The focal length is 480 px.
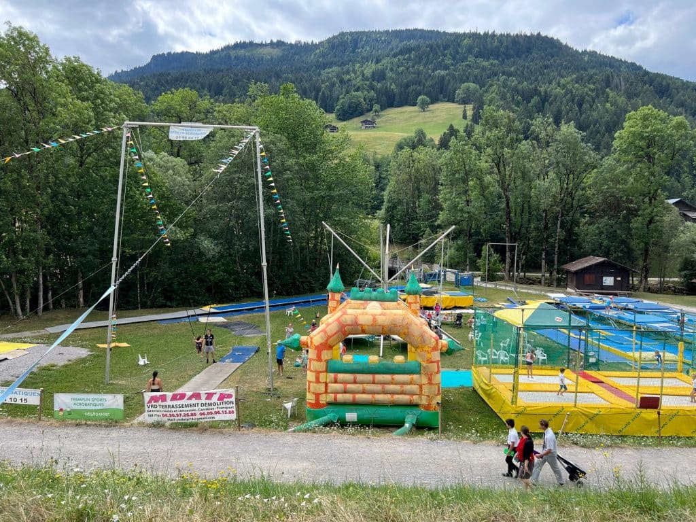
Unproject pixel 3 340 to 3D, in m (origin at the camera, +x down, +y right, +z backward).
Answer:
(3.84, -16.72, -23.28)

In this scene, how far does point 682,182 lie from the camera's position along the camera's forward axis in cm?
7731

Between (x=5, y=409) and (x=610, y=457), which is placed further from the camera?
(x=5, y=409)

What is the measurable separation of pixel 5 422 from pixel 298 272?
30.6 metres

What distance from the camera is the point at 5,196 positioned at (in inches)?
1047

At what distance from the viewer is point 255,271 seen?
4072cm

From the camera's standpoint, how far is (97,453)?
11086 millimetres

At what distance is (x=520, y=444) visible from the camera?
10062 mm

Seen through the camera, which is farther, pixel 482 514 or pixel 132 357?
pixel 132 357

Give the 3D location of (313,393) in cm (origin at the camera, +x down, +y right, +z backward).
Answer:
(389, -101, -1410)

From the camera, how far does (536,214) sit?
5359 centimetres

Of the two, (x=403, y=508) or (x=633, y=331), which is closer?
(x=403, y=508)

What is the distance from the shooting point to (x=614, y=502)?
7016mm

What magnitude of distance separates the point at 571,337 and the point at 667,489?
1440cm

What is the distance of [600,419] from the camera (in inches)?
536

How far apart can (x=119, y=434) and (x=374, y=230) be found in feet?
156

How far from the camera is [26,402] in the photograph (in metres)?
13.6

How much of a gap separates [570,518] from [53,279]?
111 ft

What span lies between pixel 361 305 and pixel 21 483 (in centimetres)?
924

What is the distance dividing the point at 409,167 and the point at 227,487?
65.9 m

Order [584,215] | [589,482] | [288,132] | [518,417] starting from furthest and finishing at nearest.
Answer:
[584,215] → [288,132] → [518,417] → [589,482]

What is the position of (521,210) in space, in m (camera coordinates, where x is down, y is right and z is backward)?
(-5.52, 18.95, -52.31)

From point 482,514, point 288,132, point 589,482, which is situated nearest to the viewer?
point 482,514
